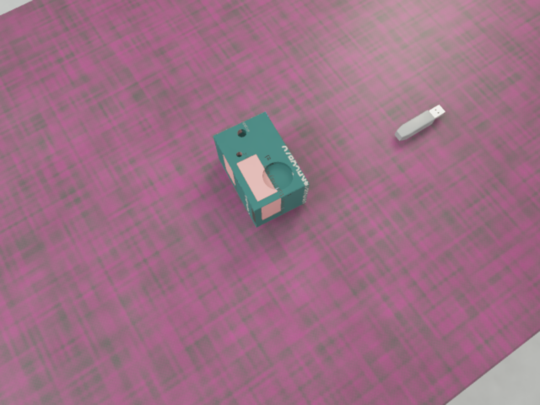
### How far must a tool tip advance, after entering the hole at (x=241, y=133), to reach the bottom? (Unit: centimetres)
0.5 centimeters

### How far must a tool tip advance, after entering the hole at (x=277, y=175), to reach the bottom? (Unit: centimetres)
0.4 centimeters

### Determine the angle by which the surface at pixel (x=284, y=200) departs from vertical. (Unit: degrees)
1°

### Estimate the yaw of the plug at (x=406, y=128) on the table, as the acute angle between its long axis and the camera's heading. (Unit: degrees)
59°

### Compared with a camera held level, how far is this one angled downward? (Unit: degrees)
70°

